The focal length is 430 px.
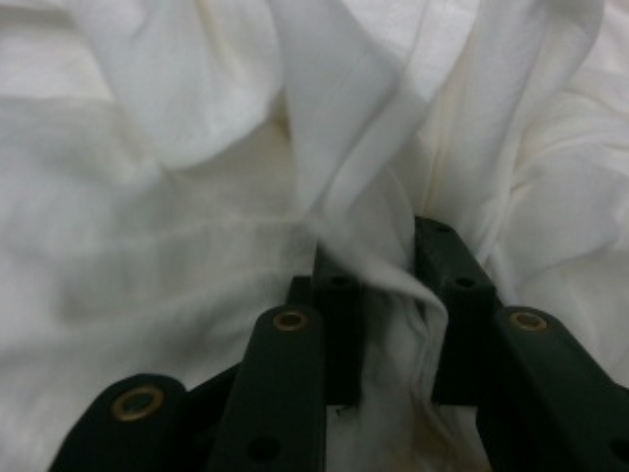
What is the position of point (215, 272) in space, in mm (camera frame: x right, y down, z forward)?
(-30, 11, 134)

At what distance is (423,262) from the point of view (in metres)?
0.094

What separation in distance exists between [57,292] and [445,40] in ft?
0.443

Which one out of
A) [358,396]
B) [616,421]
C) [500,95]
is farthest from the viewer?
[500,95]

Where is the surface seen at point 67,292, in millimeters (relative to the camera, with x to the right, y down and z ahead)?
(-68, 16, 123)

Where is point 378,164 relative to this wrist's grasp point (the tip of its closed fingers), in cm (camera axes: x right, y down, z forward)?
(0.1, -2.6, 0.3)

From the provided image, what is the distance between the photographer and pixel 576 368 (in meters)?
0.060

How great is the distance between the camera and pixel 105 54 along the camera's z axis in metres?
0.150

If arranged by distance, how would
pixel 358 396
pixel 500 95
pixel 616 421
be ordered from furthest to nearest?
pixel 500 95
pixel 358 396
pixel 616 421

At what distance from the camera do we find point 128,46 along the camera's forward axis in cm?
14.8

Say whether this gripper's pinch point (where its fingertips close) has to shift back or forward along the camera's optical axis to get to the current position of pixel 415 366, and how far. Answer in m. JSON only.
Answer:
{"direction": "back", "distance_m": 0.023}

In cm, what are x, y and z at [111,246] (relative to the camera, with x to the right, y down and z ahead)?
(-6.0, 0.3, 13.1)

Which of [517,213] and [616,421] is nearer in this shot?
[616,421]

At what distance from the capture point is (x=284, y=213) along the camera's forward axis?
0.139m

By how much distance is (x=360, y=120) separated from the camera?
0.393 feet

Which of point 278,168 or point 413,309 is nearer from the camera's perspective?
point 413,309

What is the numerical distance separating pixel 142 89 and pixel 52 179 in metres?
0.042

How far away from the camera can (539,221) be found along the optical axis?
0.137 m

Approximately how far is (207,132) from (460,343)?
0.103 meters

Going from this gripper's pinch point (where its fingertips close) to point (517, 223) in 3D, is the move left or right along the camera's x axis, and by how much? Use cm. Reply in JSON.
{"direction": "right", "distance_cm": 5.3}

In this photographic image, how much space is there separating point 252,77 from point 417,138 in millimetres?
57

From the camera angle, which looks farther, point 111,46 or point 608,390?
point 111,46

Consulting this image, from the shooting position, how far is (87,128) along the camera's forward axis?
6.37 inches

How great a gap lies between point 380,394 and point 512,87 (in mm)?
93

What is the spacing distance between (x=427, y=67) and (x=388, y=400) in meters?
0.097

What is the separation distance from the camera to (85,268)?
12.6 cm

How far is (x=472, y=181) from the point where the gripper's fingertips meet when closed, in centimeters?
4.3
